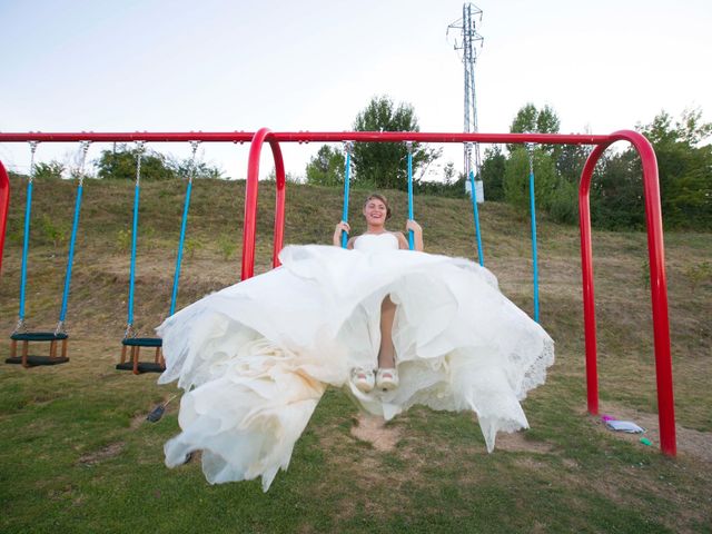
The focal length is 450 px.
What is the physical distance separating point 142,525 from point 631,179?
62.5ft

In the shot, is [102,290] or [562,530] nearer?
[562,530]

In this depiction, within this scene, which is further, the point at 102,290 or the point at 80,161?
the point at 102,290

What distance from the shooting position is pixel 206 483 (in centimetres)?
236

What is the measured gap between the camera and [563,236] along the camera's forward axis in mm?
12477

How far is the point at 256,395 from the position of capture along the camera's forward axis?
1.31m

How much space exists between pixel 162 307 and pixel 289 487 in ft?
18.8

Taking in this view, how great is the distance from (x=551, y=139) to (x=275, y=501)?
2805 millimetres

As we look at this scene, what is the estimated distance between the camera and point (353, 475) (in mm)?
2533

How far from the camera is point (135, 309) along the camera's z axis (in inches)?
289

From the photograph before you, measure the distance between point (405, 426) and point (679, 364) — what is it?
4.49 meters

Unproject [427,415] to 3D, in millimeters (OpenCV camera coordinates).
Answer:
(559, 1158, 3537)

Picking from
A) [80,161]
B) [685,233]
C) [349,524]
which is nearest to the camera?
[349,524]

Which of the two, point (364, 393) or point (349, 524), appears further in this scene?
point (349, 524)

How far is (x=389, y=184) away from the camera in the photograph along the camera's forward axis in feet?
49.8

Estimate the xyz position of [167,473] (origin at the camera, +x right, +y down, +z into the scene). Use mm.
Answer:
(-1025, 1121, 2465)

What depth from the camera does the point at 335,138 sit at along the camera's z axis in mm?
3109

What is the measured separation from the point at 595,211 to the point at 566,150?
833 cm

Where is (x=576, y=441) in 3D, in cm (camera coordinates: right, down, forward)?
(150, 118, 308)

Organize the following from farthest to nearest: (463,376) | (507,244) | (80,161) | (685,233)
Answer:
(685,233) > (507,244) > (80,161) > (463,376)

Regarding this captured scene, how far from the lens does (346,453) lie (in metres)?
2.82

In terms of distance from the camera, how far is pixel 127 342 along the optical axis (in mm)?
3197

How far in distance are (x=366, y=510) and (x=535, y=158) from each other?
1143cm
